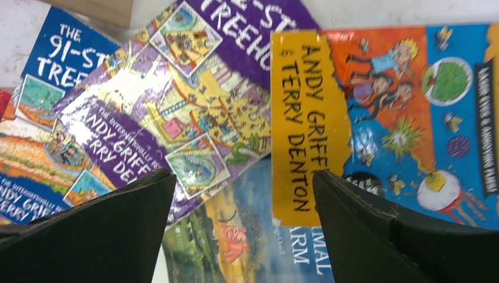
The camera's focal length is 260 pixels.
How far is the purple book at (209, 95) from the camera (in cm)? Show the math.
True span ≈ 12.8 cm
Endpoints: (148, 24), (261, 157)
Span in pixels = sqrt((261 - 148)^2 + (157 - 24)^2) = 175 px
Distance from the camera = focal length * true span / span in pixels = 260 * 12.8 / 175 = 19.0 cm
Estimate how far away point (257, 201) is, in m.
0.23
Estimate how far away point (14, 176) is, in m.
0.23
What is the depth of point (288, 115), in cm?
16.7
